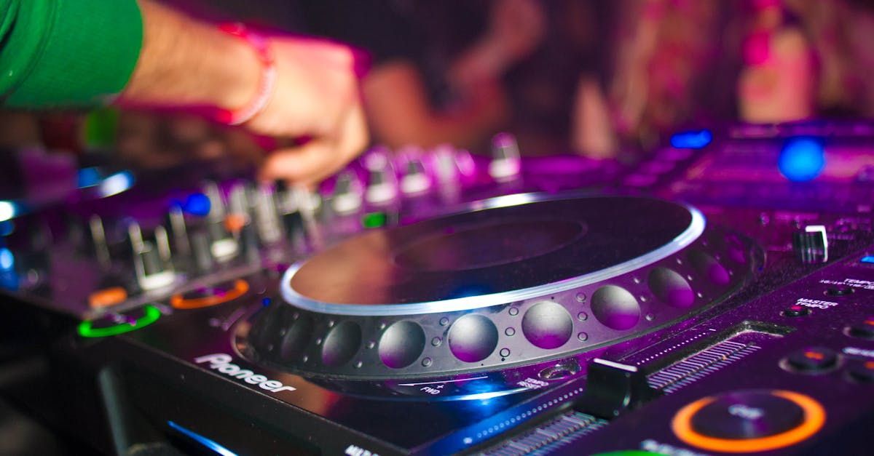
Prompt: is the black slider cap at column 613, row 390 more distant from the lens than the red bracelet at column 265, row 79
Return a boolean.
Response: False

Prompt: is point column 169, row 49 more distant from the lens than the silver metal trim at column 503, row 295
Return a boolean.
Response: True

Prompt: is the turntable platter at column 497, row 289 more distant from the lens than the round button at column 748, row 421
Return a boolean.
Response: True

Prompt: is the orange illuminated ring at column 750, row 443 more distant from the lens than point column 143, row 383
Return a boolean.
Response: False

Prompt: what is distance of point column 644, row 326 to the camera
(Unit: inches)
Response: 17.0in.

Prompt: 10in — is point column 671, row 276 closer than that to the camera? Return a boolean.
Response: False

